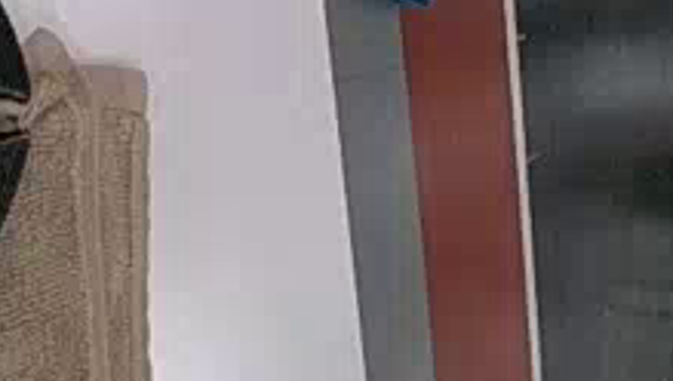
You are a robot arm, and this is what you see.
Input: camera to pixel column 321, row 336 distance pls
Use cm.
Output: 36.3 centimetres
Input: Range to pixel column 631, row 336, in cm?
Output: 452.9 centimetres
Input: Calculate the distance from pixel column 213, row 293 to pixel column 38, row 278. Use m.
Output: 0.097 metres
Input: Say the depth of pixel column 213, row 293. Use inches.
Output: 11.7 inches
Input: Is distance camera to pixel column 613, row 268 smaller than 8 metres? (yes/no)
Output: yes
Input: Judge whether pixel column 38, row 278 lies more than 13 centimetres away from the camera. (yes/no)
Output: yes
